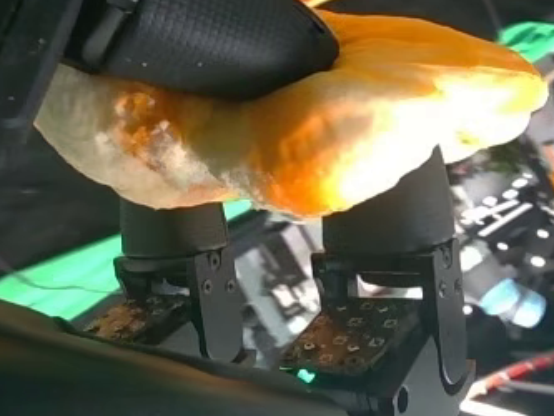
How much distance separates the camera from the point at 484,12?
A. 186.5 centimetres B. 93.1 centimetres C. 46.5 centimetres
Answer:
B
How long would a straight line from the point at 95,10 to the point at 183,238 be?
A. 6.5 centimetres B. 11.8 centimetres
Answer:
A
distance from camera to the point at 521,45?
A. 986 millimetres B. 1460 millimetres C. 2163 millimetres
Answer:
A
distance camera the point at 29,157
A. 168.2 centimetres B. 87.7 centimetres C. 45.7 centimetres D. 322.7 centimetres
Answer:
B
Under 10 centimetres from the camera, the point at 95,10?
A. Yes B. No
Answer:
A
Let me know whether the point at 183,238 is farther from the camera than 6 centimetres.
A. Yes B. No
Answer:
A
